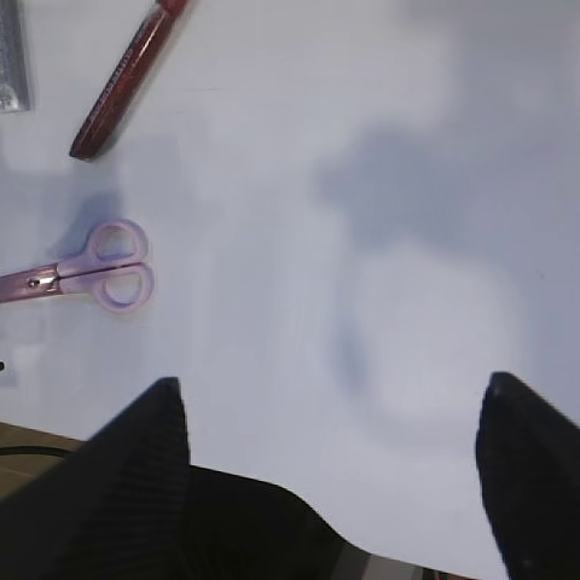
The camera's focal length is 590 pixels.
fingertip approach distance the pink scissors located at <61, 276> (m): 0.220
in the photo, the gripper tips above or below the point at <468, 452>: above
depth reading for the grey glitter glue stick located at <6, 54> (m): 0.348
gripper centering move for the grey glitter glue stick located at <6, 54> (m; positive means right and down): (-0.182, -0.041)
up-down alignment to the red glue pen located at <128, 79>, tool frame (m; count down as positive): -0.031
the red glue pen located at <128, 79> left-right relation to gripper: left
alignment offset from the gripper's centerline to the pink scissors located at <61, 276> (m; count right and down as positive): (-0.153, 0.076)
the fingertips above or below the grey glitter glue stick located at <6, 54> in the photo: below
